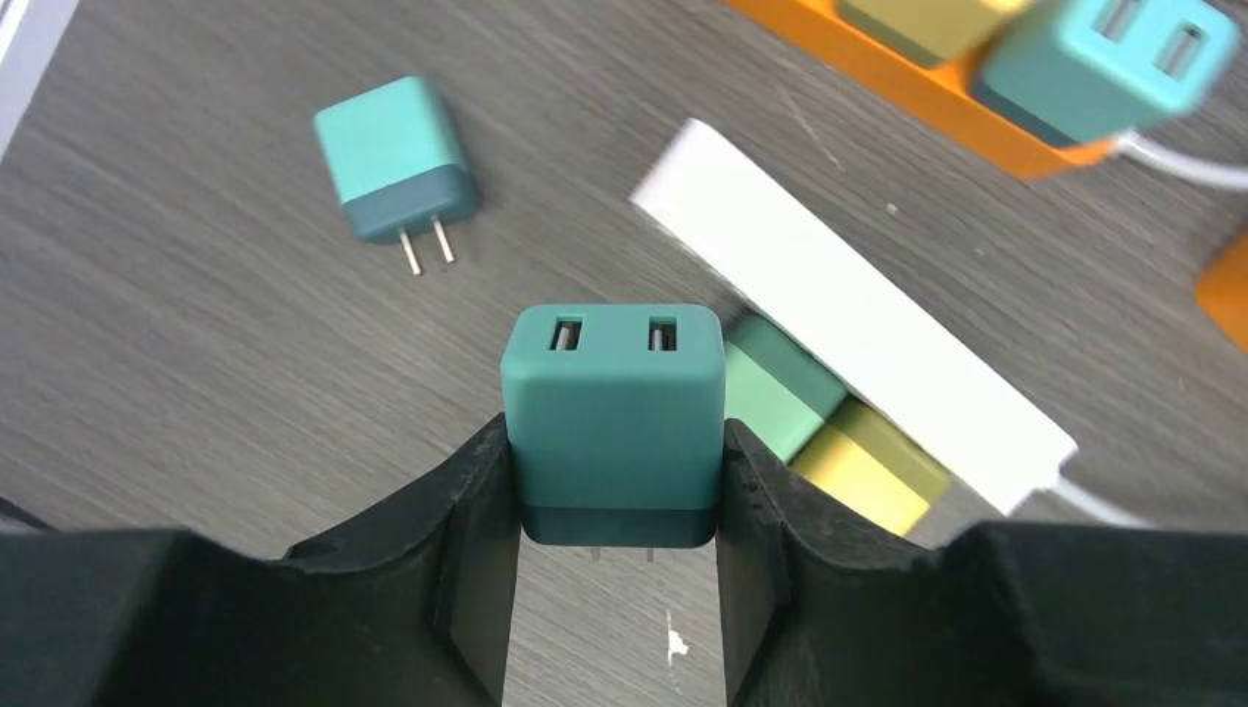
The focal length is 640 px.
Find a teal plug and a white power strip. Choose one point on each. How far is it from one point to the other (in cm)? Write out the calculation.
Teal plug: at (612, 367), depth ≈ 10.9 cm
White power strip: at (708, 195), depth ≈ 19.1 cm
Offset in the image plane ≈ 5.8 cm
Depth offset = 19.1 − 10.9 = 8.2 cm
Straight-line distance = √(offset in the image plane² + depth offset²) = √(5.8² + 8.2²) = 10.0 cm
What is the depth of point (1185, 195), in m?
0.231
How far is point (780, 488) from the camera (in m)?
0.099
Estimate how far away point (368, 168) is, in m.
0.207
